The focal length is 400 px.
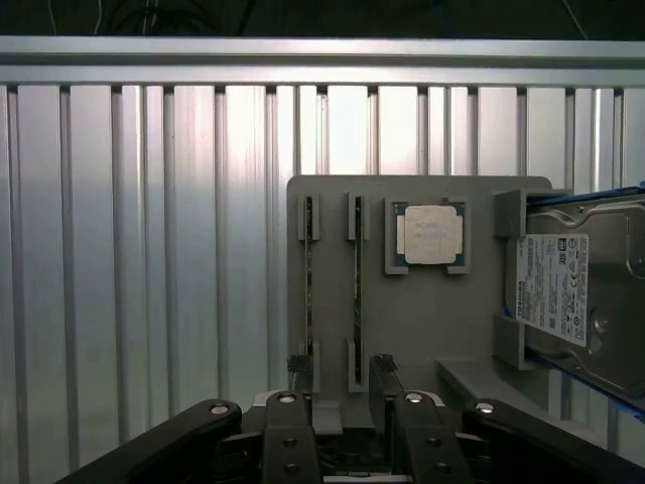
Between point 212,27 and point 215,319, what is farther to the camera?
point 212,27

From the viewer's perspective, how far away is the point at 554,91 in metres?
0.32

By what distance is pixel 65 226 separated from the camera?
0.31 meters

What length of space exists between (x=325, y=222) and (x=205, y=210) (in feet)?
0.31

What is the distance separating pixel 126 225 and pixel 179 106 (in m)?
0.10

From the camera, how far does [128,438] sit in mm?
310

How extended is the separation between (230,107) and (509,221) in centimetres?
22.7

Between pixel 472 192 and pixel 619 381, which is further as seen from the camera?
pixel 472 192

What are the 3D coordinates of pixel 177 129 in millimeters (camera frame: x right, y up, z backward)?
(-112, 92, -308)

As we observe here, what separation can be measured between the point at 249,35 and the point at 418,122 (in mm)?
995

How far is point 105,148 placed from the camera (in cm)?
30.6

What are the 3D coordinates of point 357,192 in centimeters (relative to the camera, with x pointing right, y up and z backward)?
(2.7, 4.2, -30.3)

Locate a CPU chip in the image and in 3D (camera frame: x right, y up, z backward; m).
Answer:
(427, 234), at (0.078, 0.009, -0.292)

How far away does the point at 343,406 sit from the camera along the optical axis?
0.30m

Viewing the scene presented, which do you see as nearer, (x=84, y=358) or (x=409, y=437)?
(x=409, y=437)

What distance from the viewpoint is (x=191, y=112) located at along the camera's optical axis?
308mm

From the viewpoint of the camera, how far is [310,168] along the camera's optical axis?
1.018 feet

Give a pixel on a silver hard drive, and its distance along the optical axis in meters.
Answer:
[586,292], 0.213 meters

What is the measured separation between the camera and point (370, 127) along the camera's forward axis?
0.31m
